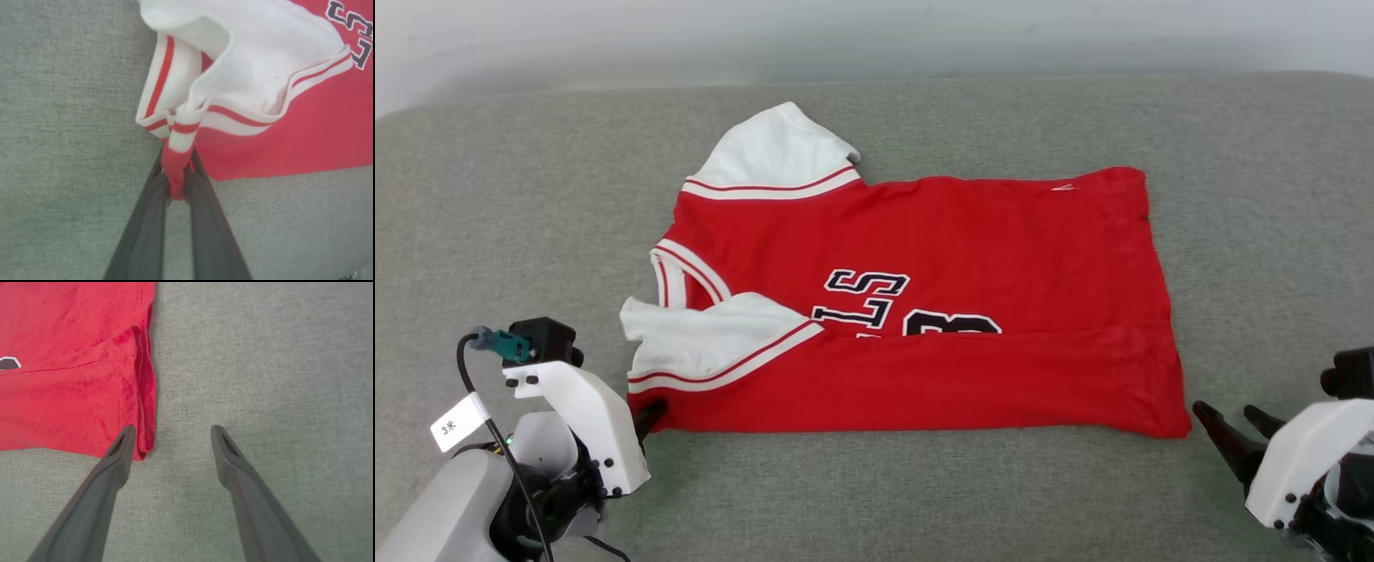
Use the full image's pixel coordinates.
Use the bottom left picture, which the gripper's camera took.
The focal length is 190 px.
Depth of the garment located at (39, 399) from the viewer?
From the viewpoint of this photo, the garment located at (39, 399) is 6.2 inches away.
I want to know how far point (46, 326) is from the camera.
The distance between the lens and point (46, 326) is 6.8 inches.
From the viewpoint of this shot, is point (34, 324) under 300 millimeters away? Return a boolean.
true
